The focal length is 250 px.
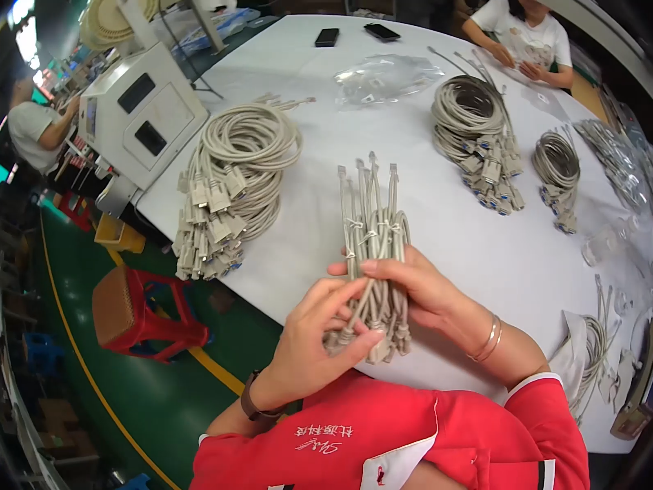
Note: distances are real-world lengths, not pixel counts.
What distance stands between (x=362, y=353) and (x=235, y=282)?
12.20 inches

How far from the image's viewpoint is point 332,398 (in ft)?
0.787

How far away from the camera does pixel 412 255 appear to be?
10.24 inches

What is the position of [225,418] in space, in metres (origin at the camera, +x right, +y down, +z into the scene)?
(-0.129, 0.227, 0.250)

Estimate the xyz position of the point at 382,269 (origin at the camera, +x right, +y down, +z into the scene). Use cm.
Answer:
(5.4, 2.3, 23.5)

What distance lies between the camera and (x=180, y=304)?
0.993 metres

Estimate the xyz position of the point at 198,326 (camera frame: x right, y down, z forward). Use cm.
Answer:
(-60.4, 38.9, 104.2)

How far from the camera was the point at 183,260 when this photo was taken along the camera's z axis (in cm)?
39.7

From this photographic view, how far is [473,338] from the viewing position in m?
0.240

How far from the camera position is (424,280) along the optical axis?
231mm

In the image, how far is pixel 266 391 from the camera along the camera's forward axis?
0.215 m

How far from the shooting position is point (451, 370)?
33.5 cm

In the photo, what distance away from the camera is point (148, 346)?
0.952m
